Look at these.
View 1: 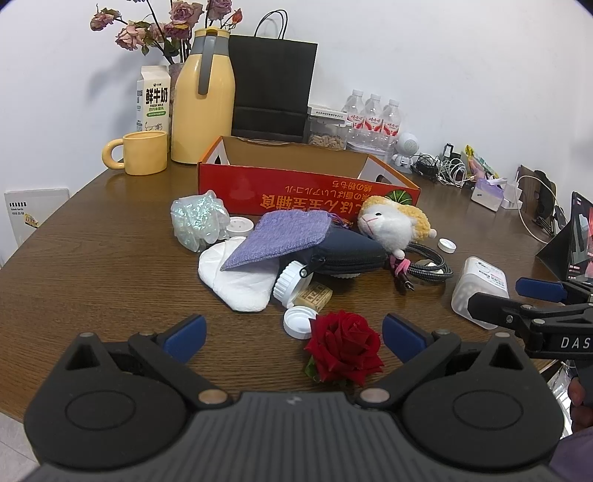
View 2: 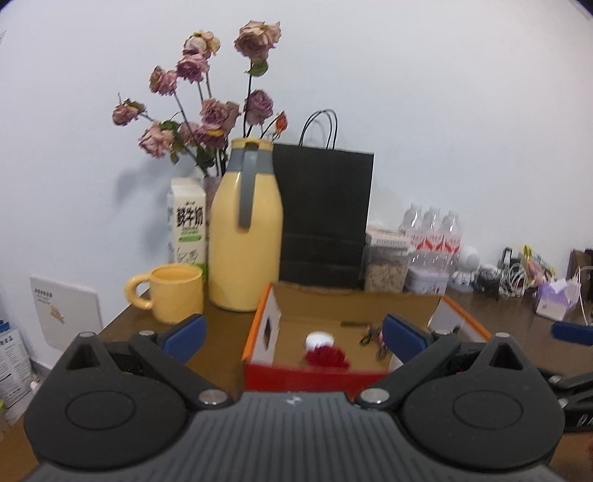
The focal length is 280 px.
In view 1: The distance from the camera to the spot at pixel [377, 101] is 75.4 cm.
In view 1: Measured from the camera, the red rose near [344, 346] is 17.2 cm away.
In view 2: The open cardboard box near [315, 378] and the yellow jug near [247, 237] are 28.2 cm apart.
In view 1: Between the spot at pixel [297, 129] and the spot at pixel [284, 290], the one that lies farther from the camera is the spot at pixel [297, 129].
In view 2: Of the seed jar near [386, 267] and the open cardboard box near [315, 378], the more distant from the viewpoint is the seed jar.
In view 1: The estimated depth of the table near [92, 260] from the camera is 24.6 cm.
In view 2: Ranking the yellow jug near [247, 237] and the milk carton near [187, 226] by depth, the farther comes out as the milk carton.
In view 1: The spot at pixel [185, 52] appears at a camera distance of 52.7 cm.
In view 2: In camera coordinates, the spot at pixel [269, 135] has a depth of 47.9 cm.
